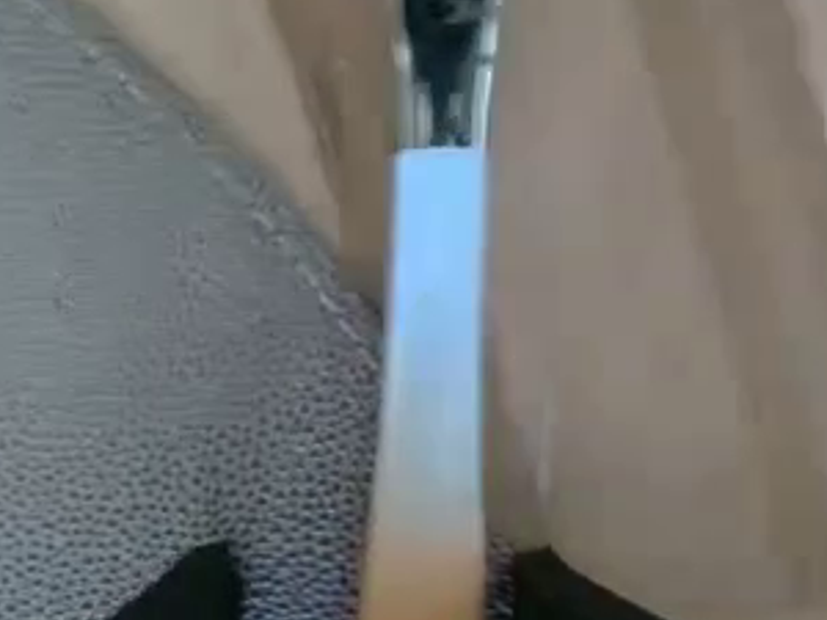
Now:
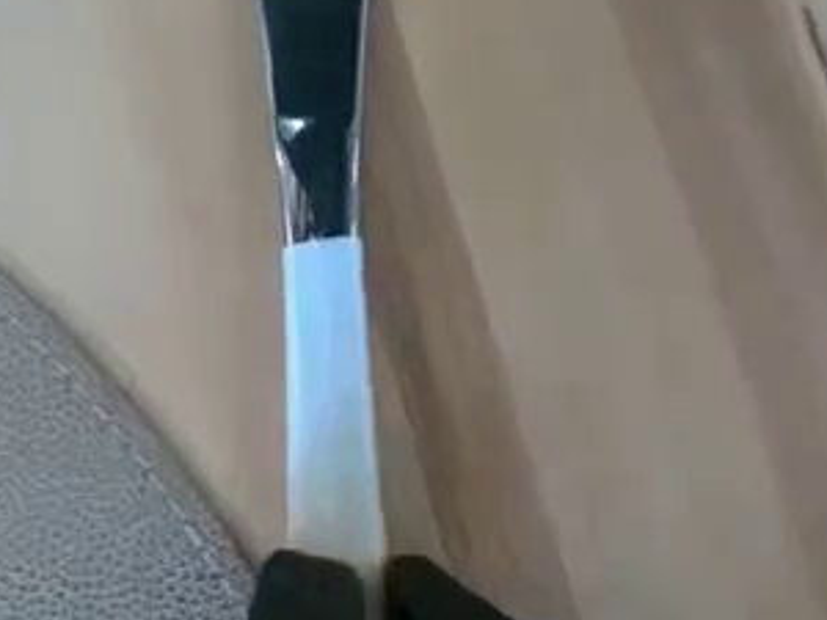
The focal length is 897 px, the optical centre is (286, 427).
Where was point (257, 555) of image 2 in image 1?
moved
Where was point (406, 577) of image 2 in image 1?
on the gripper
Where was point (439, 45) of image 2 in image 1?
out of view
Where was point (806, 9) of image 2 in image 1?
out of view
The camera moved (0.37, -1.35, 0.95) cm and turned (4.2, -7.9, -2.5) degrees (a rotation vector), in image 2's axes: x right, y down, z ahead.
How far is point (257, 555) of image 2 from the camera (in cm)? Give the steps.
Same point in image 1: it moved, so can't triangulate
Depth ≈ 9.0 cm
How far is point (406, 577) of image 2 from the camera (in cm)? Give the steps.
Same point in image 1: it moves with the camera, so can't triangulate
Depth ≈ 9.0 cm
